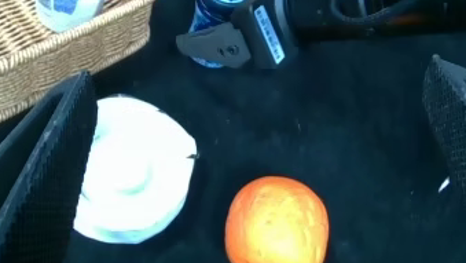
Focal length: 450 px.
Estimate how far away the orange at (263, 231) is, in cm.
30.0
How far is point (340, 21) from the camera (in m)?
0.271
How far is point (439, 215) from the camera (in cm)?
39.1
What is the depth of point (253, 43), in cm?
29.5
